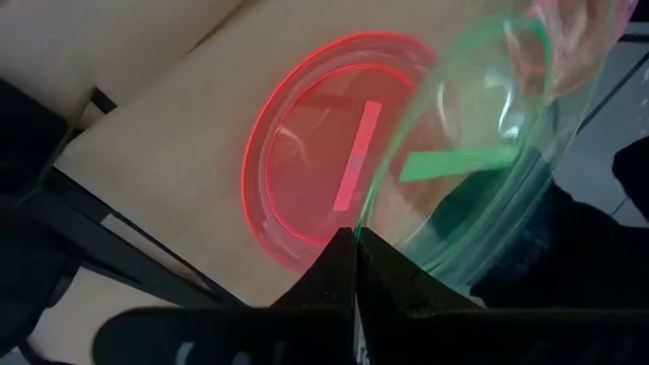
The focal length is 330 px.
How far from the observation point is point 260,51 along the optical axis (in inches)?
6.34

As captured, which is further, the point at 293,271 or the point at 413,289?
the point at 293,271

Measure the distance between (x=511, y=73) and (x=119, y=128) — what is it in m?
0.252

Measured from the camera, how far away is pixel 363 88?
196mm

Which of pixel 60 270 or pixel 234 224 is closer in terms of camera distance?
pixel 60 270

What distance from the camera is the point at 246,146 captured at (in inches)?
7.01

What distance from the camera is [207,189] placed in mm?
178

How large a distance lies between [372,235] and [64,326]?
373mm

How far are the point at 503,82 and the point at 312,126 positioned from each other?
0.150 meters

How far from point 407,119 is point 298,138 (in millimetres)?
80

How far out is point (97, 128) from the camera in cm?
14.5

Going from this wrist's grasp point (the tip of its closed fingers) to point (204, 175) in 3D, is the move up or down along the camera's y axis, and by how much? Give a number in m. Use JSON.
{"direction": "up", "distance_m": 0.024}

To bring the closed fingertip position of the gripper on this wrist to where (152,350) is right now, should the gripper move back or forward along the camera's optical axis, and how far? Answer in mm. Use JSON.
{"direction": "back", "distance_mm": 74}

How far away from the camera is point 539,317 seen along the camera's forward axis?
0.035 metres

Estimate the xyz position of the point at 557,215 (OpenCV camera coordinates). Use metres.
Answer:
(0.577, 0.074, 0.814)

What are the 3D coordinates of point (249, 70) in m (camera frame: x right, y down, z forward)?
(-0.038, -0.057, 0.162)

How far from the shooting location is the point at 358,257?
0.275 feet

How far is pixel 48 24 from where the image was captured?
0.736 feet

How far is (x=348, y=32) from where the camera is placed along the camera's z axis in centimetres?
17.7

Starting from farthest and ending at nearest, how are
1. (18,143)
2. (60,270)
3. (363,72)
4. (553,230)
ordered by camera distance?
(553,230) → (18,143) → (363,72) → (60,270)

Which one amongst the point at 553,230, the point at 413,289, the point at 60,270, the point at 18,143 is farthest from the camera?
the point at 553,230

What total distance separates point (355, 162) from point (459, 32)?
109 millimetres

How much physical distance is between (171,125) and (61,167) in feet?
0.164

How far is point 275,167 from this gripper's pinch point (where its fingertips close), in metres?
0.096

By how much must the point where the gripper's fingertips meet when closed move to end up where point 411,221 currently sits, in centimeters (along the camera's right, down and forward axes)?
(5.4, 0.8, 13.9)

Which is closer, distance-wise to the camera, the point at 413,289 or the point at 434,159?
the point at 413,289

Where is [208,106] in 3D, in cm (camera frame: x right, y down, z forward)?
(-5.8, -3.9, 16.1)
